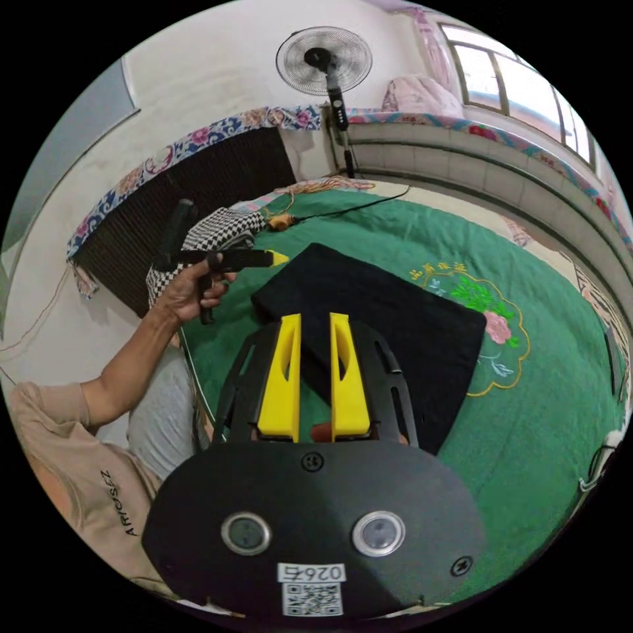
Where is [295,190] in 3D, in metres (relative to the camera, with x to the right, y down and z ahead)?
(-0.113, -0.598, 0.736)

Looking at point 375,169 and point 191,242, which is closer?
point 191,242

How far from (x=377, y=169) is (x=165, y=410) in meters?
1.621

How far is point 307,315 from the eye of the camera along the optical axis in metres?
0.311

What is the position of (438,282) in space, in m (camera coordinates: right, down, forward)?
(0.234, -0.074, 0.318)

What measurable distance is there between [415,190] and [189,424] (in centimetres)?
101.2

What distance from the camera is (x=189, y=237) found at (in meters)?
0.552

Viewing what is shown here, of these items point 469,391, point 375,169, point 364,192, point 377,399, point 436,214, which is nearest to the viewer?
point 377,399

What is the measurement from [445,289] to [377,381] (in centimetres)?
32.6

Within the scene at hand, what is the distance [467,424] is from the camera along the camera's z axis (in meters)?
0.178

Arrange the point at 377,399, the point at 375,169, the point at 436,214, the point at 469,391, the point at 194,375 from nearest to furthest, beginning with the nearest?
the point at 377,399 → the point at 469,391 → the point at 194,375 → the point at 436,214 → the point at 375,169

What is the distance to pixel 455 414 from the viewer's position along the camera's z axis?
0.189 m

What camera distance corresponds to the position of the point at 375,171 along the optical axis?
41.03 inches

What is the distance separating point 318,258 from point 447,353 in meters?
0.314

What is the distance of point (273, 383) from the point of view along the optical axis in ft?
0.245

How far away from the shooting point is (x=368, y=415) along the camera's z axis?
0.207 ft

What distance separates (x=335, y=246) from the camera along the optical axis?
0.448m

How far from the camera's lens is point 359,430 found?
59 millimetres

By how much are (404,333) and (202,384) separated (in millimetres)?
367

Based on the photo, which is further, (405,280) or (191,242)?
(191,242)

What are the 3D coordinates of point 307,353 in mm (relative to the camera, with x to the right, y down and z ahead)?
(-19, 49, 273)

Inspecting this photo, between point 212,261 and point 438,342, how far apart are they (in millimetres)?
359

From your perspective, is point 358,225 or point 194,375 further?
point 358,225
